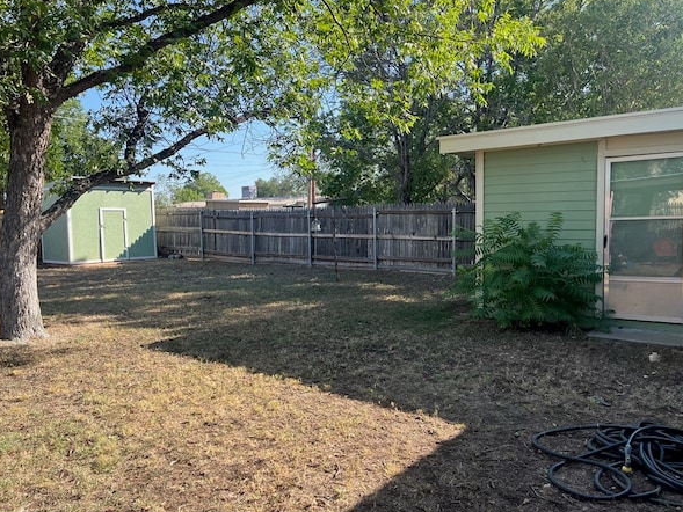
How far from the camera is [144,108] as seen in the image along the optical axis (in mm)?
6218

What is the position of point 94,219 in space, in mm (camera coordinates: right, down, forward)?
(-7621, -1127, 15627)

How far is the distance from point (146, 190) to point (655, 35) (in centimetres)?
1511

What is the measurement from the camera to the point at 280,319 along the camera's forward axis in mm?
7354

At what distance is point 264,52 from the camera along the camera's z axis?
6.29 meters

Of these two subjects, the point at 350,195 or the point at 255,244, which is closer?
the point at 255,244

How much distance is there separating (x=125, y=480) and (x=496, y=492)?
2.02 metres

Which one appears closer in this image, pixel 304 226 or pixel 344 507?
pixel 344 507

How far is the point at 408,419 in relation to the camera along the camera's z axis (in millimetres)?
3703

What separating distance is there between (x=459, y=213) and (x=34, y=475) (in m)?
9.95

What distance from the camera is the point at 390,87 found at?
741cm

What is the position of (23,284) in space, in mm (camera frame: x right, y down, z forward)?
(-3611, 323, 5739)

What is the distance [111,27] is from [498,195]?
5.13 m

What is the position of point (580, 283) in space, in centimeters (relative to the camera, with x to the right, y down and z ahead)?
(274, 31, 594)

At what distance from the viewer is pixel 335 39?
657 cm

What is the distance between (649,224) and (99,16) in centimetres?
663

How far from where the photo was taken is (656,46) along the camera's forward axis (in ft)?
40.8

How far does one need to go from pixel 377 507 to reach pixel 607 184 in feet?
16.5

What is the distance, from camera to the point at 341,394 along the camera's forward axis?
427 cm

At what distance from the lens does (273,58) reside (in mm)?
6459

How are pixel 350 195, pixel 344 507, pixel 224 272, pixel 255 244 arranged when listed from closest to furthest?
pixel 344 507
pixel 224 272
pixel 255 244
pixel 350 195

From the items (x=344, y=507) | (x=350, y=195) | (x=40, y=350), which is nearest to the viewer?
(x=344, y=507)

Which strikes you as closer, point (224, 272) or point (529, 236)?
point (529, 236)
